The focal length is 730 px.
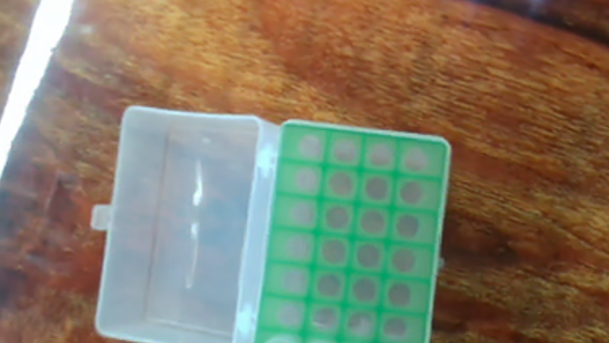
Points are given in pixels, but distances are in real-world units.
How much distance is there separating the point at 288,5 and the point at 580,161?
0.743 feet

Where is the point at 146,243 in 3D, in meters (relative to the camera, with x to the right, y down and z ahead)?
(-0.098, 0.045, 0.472)

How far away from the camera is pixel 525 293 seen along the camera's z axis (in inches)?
18.82

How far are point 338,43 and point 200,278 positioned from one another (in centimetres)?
18.3

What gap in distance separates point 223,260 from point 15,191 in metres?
0.162

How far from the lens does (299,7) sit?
511 mm

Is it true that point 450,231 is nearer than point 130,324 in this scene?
No

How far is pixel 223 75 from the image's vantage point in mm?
515

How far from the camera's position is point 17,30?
0.537 metres

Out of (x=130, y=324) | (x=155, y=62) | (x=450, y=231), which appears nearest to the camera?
(x=130, y=324)

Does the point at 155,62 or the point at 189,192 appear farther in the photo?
the point at 155,62

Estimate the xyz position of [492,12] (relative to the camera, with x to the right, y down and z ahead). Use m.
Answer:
(0.129, -0.109, 0.493)

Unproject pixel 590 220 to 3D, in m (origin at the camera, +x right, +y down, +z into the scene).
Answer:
(0.191, 0.033, 0.475)

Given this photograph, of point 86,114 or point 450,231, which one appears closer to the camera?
point 450,231

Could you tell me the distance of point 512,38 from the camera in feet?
1.608

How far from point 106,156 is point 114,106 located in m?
0.035

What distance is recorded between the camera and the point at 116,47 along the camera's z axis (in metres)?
0.527

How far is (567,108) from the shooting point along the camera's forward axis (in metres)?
0.482

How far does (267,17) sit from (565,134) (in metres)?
0.220

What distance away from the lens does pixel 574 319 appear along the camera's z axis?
0.473 metres

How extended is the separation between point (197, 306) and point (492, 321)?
194 mm

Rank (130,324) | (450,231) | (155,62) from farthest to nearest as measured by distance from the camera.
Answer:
1. (155,62)
2. (450,231)
3. (130,324)

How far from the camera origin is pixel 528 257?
0.479 metres
